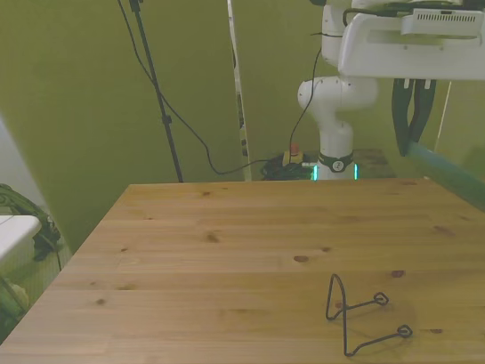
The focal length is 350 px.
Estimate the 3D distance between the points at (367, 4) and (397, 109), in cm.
13.2
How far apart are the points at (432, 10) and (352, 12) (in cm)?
9.8
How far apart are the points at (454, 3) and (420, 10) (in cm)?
3.6
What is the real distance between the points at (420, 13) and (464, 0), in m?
0.059
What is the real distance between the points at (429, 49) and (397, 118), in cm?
8.9
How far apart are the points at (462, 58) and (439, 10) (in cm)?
6.5
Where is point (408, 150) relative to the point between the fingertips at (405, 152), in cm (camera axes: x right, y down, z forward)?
0.2, -0.1, -0.9
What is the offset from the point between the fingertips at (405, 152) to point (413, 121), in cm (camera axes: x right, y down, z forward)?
0.3, -3.8, -2.2
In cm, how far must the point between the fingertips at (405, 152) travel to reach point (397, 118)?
4.8
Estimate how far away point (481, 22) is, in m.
0.413
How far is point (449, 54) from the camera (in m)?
0.424
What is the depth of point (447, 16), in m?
0.409
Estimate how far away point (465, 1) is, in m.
0.418
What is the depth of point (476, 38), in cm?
42.1
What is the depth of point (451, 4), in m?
0.389
